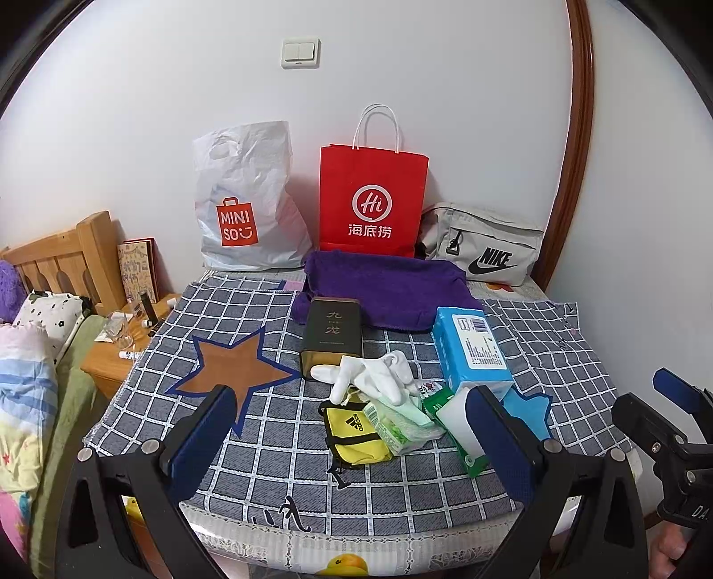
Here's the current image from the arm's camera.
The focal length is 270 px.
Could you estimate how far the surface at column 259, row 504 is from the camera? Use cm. The surface at column 259, row 504 sits about 22.1cm away.
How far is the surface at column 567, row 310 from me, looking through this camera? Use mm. I'd say 585mm.
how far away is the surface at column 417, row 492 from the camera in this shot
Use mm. Looks like 254mm.
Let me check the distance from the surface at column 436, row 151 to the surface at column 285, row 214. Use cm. 41.4cm
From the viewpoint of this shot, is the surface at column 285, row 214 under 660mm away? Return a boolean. True
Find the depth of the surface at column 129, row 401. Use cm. Somewhere near 28.3cm.
